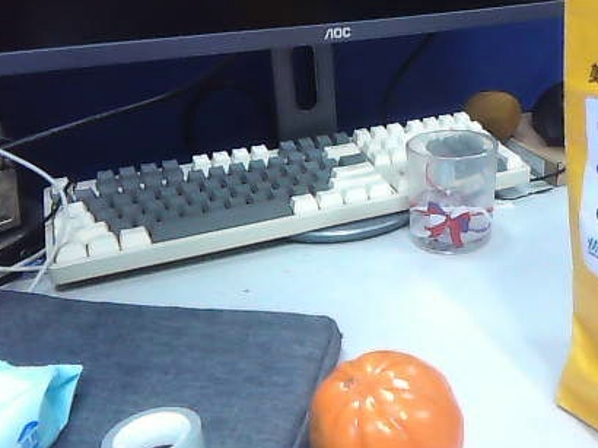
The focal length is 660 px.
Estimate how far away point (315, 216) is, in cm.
58.7
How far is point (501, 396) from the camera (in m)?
0.41
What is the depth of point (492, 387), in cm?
41.6
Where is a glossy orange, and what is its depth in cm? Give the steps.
Position in the image: (384, 422)
Edges: (311, 431), (463, 431)
Size in pixels = 463 - 311 = 152 px
Real size ≈ 7.2 cm
Depth = focal length * real size / size in pixels = 660 * 7.2 / 152 = 31.3 cm
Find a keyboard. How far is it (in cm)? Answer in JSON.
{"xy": [142, 216], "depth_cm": 56.1}
